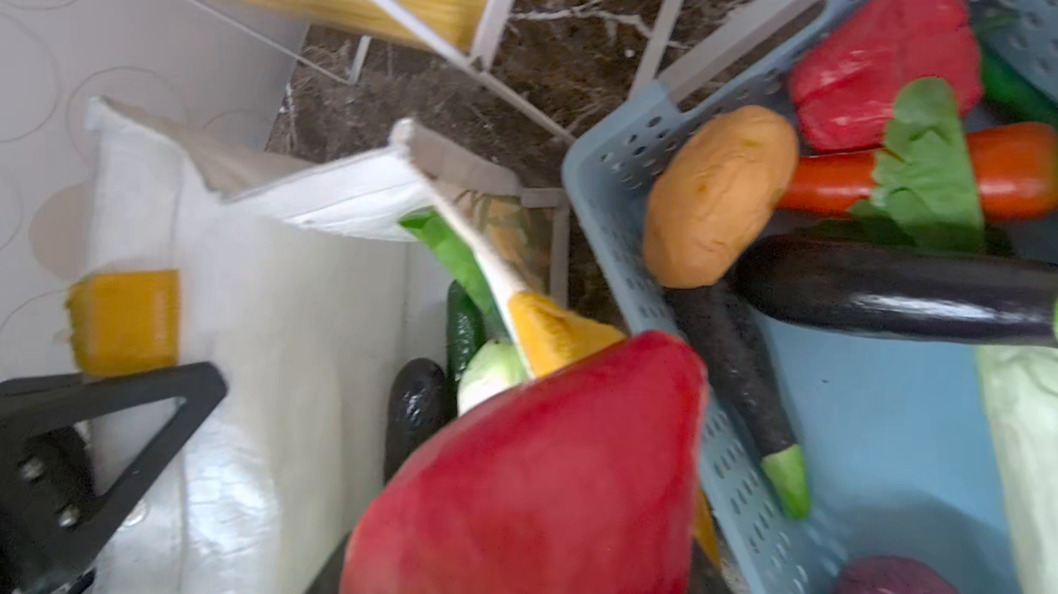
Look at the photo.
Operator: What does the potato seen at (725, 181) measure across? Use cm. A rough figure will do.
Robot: approx. 5 centimeters
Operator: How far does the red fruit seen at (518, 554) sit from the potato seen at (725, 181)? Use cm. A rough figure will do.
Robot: approx. 20 centimeters
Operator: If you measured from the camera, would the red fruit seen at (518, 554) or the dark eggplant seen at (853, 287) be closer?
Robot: the red fruit
